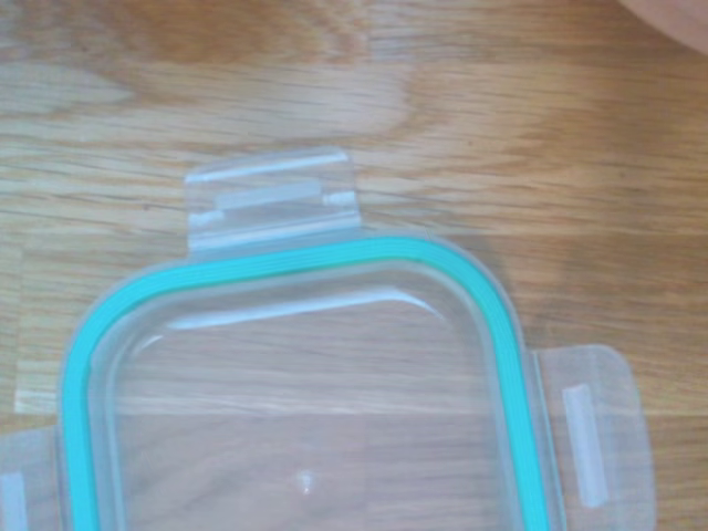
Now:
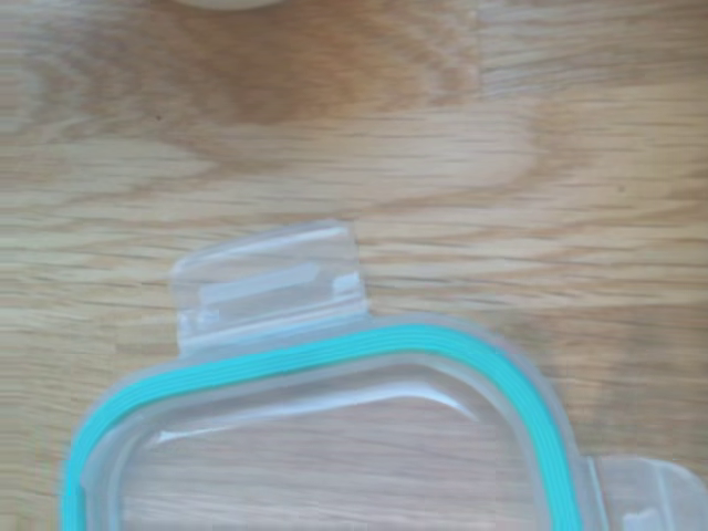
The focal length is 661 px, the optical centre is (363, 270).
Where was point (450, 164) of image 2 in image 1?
[339, 112]
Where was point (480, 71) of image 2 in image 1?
[369, 39]
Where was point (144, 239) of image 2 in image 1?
[62, 155]
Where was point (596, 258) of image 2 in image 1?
[449, 197]
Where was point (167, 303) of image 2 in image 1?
[80, 213]
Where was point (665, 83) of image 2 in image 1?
[509, 64]
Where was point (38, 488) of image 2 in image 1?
out of view
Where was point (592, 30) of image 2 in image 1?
[457, 16]
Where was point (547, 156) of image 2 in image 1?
[416, 113]
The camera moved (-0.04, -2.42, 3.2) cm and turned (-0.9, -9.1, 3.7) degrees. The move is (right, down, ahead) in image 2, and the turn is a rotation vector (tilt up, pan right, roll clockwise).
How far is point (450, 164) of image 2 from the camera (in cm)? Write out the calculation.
Match in image 1: (339, 112)
Lens distortion: small
With the camera's turn undone = (339, 112) rotated by (0.9, 9.1, -3.7) degrees = (434, 99)
Shift in y = 99 - 164 = -65 px
Pixels from centre = 99 - 270 = -171 px
Depth = (focal length × move down - pixels from centre × move ahead) / shift = (661 × (-2.42) - (-171) × 3.2) / (-65) = (-1599.62 - (-547.2)) / (-65) = -1052.42 / (-65) = 16.2 cm
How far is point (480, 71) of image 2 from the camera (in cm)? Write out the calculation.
Match in image 1: (369, 39)
Lens distortion: small
With the camera's turn undone = (369, 39) rotated by (0.9, 9.1, -3.7) degrees = (460, 21)
Shift in y = 21 - 71 = -50 px
Pixels from centre = 21 - 270 = -249 px
Depth = (focal length × move down - pixels from centre × move ahead) / shift = (661 × (-2.42) - (-249) × 3.2) / (-50) = (-1599.62 - (-796.8)) / (-50) = -802.82 / (-50) = 16.1 cm
